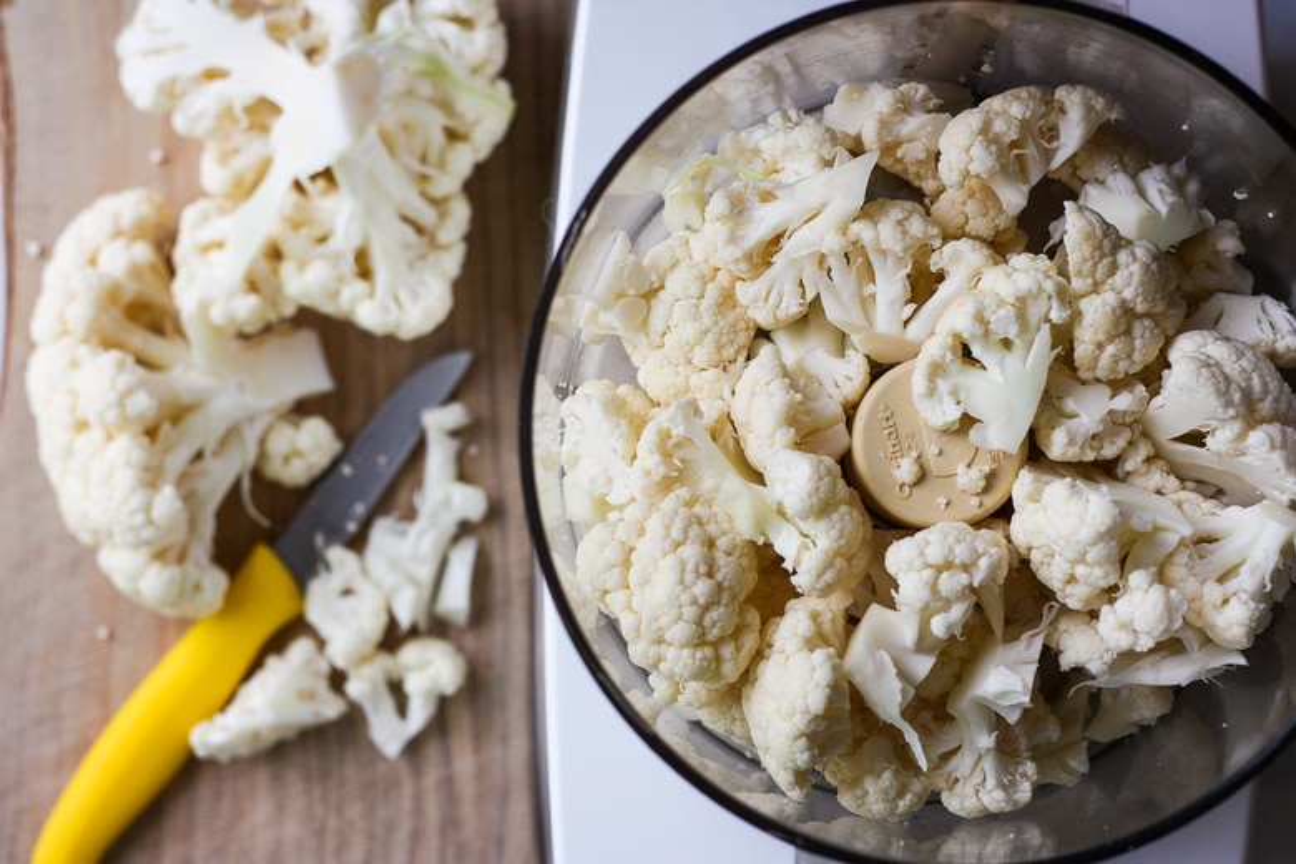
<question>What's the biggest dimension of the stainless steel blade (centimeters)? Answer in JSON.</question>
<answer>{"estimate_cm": 8.1}</answer>
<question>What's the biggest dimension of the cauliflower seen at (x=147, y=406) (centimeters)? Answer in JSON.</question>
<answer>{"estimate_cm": 12.2}</answer>
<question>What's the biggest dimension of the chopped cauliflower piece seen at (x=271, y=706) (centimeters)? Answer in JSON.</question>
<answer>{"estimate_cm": 4.6}</answer>
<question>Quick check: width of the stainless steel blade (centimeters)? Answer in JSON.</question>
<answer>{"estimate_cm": 1.6}</answer>
